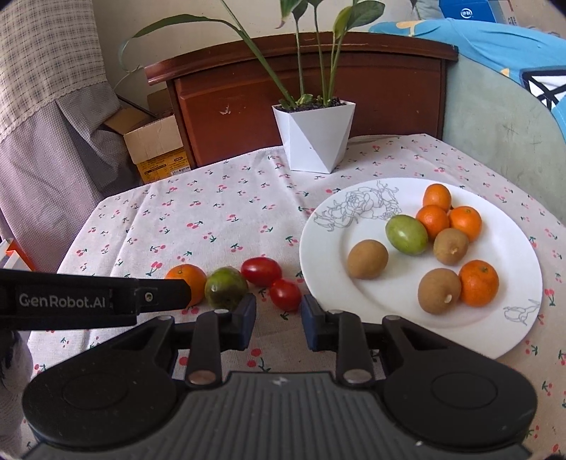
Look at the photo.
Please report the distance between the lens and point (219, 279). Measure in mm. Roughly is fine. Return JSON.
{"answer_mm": 166}

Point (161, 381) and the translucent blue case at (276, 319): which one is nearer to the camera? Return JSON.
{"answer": null}

